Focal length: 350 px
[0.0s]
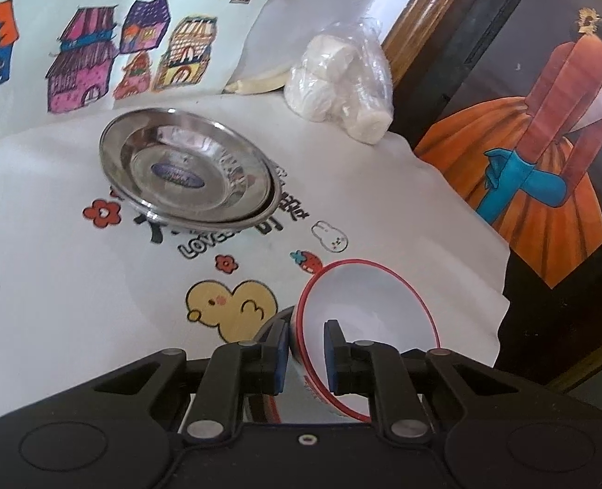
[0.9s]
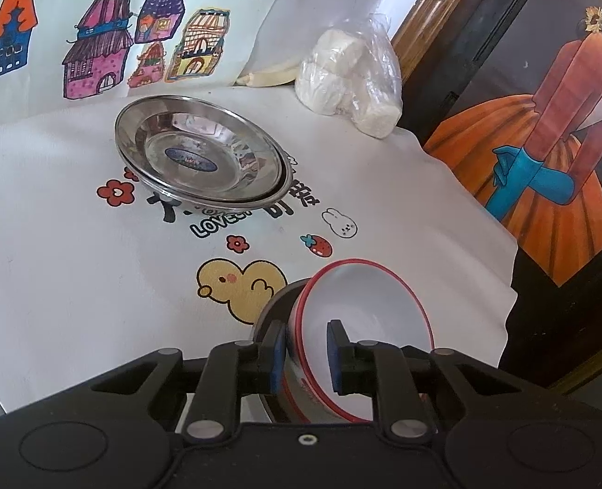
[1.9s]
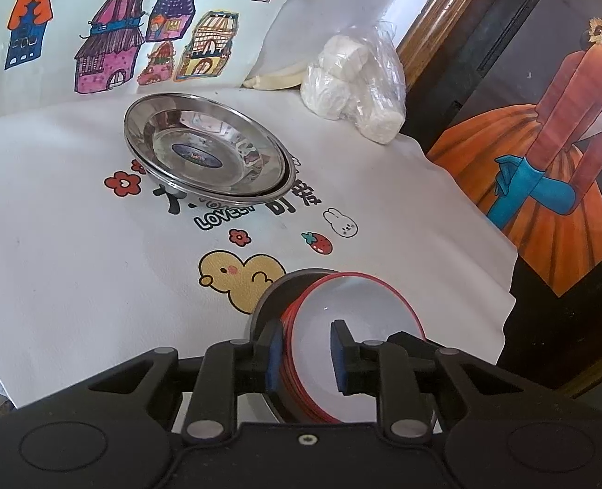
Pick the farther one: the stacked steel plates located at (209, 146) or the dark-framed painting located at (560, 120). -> dark-framed painting
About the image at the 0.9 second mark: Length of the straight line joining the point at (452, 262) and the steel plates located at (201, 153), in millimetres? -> 324
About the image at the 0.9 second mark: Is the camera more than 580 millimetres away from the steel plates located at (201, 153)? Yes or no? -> No
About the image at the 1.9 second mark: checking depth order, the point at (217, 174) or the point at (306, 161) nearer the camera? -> point at (217, 174)
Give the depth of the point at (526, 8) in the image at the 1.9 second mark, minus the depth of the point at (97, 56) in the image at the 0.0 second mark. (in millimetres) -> 341
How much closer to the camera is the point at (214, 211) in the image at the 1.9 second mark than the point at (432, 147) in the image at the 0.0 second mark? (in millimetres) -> 608
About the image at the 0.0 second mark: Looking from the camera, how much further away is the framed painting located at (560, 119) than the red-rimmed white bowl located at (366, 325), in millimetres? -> 482
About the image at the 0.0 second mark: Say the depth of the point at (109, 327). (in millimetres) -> 187
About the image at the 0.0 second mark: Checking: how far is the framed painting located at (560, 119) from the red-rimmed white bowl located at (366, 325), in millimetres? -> 873
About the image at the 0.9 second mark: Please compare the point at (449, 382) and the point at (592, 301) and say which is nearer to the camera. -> point at (449, 382)
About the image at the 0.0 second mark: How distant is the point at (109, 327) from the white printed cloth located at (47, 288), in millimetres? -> 51
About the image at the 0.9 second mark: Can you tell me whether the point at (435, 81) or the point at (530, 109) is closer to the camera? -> point at (530, 109)
